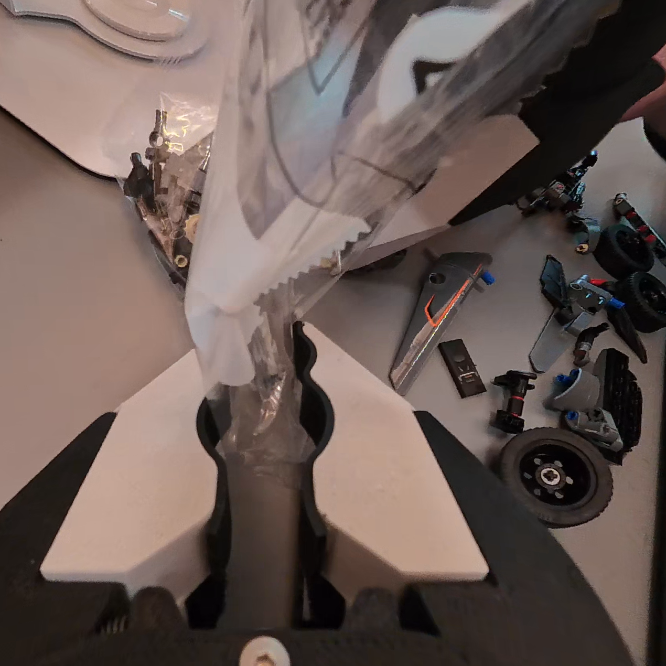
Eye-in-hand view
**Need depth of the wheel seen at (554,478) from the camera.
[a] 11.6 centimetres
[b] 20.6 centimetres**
[b]

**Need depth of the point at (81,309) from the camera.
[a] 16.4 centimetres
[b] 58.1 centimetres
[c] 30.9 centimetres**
[a]

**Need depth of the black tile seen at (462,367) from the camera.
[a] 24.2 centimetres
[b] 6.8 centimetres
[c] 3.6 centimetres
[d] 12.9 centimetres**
[a]

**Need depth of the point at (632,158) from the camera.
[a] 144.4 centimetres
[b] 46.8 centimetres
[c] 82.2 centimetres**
[b]

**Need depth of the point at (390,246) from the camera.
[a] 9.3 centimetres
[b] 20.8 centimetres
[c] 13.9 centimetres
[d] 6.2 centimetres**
[b]

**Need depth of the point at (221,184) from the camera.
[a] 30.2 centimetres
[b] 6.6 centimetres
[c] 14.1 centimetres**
[b]

